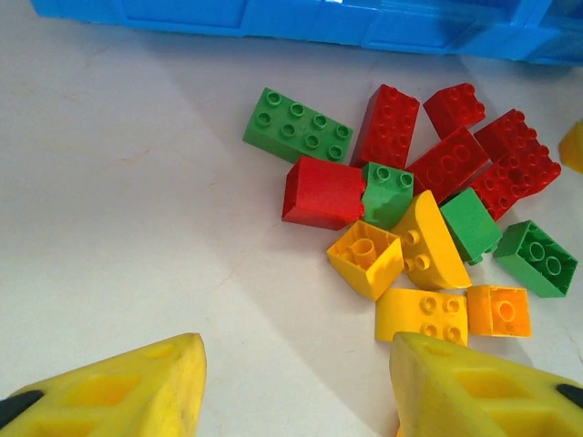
**Euclidean distance to the gripper's fingertips: which is larger, that of the curved yellow brick at [434, 266] or that of the blue tray at [533, 31]? Name the object.**
The blue tray.

**Where the green brick at [284, 127] is the reference, is the blue tray at [533, 31] right or left of it in the photo?**
Right.

**Within the camera frame, is the curved yellow brick at [434, 266] situated up or down from the green brick at [284, 127]?**
Down.

